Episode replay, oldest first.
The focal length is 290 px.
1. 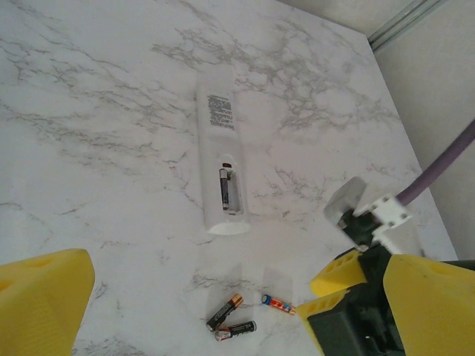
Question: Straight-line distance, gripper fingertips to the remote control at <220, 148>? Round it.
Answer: 0.24 m.

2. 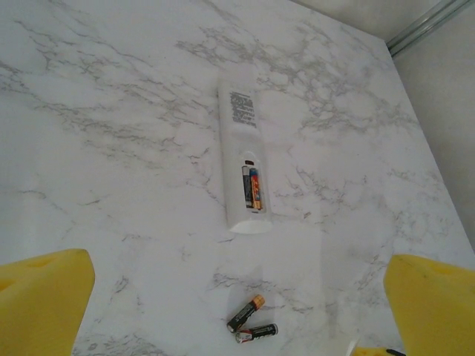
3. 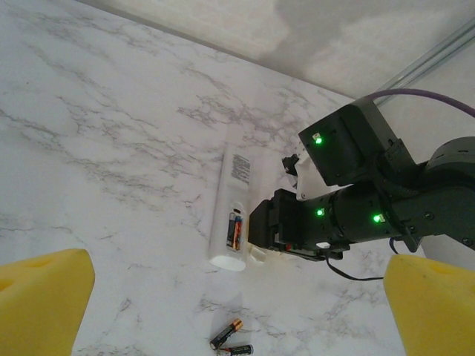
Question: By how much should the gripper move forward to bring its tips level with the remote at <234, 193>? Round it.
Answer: 0.27 m.

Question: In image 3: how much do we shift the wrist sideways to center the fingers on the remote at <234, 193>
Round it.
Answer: 0.01 m to the left.

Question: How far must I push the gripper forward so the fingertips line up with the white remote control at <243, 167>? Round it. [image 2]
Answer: 0.21 m.

